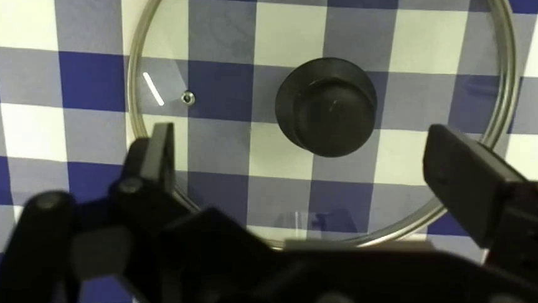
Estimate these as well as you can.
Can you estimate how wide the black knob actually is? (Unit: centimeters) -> 6 centimeters
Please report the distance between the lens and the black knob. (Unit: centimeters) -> 25 centimeters
